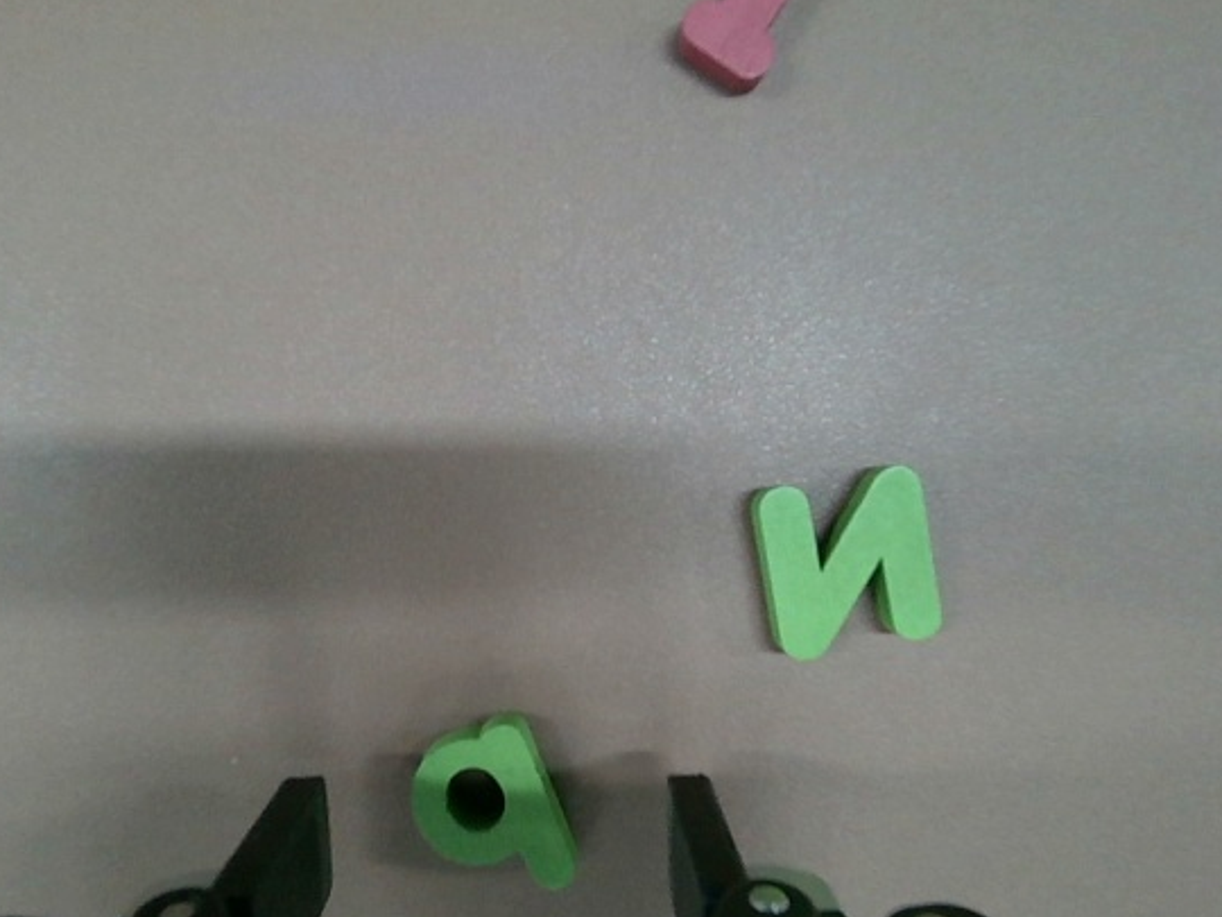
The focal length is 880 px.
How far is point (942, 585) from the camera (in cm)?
16.2
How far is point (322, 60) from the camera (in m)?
0.155
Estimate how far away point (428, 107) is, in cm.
15.6
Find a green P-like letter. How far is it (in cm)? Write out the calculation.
Location: (487, 804)
Edges: (428, 841), (552, 792)
Apparent size = √((552 − 428)² + (841 − 792)²) = 133 px
Real size ≈ 2.4 cm
Depth = focal length × real size / apparent size = 880 × 2.4 / 133 = 15.9 cm
